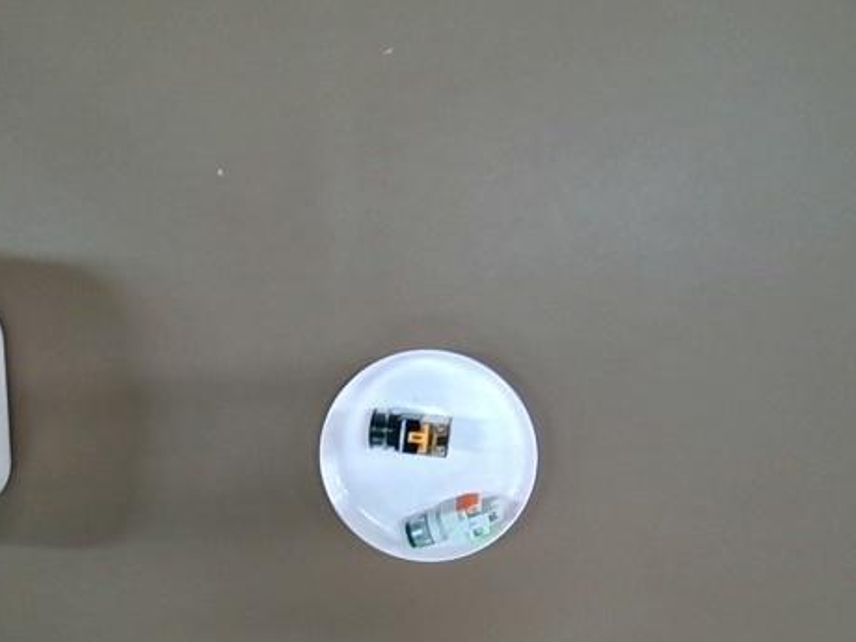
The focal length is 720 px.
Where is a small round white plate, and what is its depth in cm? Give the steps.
Pixel: (495, 414)
Edges: (331, 504), (524, 407)
Span in the image = √((524 − 331)² + (504 − 407)²) = 216 px
True span ≈ 18.5 cm
Distance = focal length × true span / span in the image = 720 × 18.5 / 216 = 61.7 cm
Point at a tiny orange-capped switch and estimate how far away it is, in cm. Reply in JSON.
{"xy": [414, 432], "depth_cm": 58.9}
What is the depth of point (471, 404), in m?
0.61
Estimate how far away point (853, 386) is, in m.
0.60
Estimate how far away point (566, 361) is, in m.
0.61
